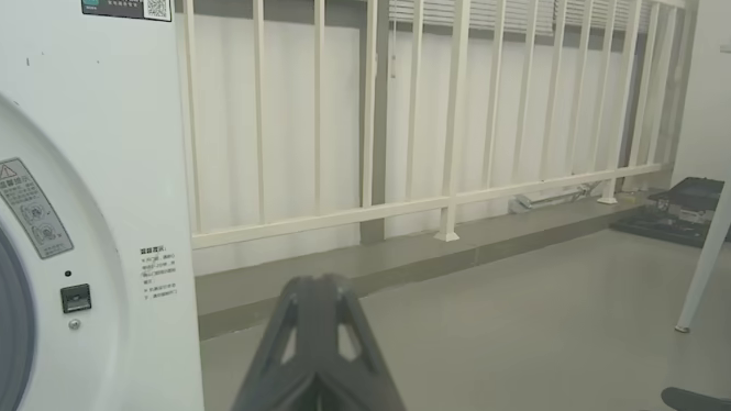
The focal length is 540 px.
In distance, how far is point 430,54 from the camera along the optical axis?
159.4 centimetres

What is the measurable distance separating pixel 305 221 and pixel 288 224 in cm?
5.6

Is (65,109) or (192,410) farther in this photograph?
(192,410)

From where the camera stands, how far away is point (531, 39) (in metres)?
1.778

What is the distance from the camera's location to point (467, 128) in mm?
1740

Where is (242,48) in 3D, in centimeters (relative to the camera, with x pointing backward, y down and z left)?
(-133.6, -38.7, 30.5)

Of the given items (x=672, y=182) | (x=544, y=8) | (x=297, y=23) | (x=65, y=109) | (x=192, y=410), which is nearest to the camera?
(x=65, y=109)

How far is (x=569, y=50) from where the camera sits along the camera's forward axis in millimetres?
1947

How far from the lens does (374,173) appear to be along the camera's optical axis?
164.2 centimetres

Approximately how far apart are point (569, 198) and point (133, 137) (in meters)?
2.026

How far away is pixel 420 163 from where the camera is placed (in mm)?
1687

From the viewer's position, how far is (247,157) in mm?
1411

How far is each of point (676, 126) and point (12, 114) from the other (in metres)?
2.763

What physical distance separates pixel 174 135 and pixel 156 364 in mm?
191

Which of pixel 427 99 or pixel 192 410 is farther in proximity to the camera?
pixel 427 99

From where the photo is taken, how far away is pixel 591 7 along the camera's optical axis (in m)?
1.958

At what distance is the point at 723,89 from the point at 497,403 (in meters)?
2.051

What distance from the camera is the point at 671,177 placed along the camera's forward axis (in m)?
2.562

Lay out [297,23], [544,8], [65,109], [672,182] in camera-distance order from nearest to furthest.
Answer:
[65,109] → [297,23] → [544,8] → [672,182]

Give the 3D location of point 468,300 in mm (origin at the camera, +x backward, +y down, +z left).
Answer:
(-1517, 261, -278)

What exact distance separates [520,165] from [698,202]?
83.3cm

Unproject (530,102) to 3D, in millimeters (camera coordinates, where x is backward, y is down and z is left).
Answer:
(-1886, -346, -556)

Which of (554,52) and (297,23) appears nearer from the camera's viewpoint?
(297,23)
